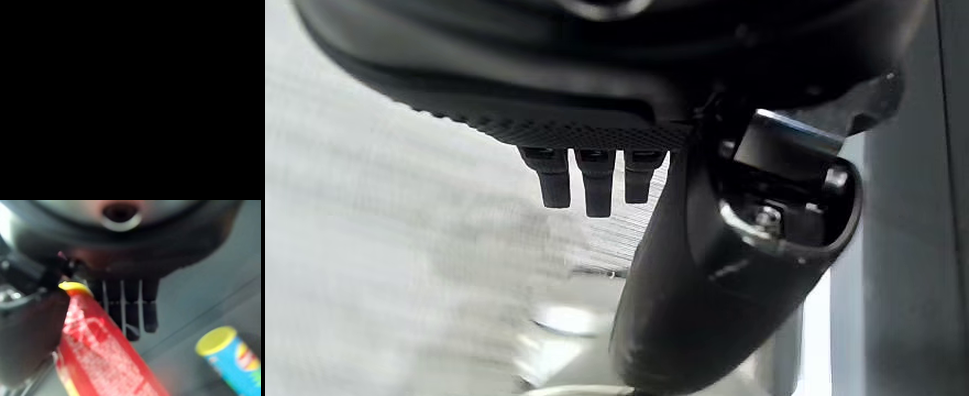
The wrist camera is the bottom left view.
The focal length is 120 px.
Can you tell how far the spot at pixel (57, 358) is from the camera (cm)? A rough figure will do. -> 8
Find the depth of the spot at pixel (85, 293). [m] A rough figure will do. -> 0.10
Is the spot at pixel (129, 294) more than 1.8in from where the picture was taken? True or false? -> true
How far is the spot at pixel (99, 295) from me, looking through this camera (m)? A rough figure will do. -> 0.11
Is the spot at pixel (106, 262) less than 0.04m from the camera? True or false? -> false
